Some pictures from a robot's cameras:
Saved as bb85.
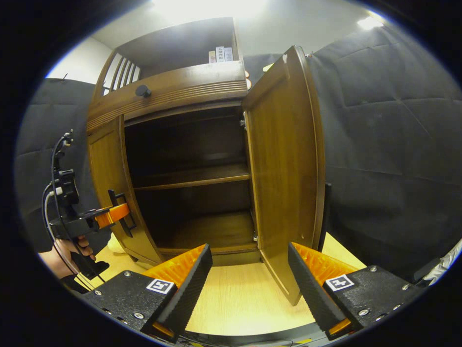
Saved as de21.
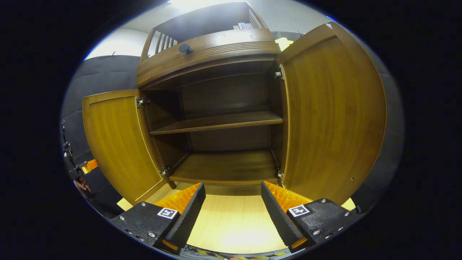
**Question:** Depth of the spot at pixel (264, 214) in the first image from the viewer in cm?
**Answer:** 32.7

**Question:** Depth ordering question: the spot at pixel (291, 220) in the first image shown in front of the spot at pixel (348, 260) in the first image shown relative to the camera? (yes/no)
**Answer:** yes

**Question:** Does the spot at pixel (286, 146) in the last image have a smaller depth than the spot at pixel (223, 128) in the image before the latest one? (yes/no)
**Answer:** yes

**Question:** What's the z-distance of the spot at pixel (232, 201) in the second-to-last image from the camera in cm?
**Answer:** 70.1

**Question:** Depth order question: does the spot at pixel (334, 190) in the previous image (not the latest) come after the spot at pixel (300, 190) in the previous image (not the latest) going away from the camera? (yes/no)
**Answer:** yes

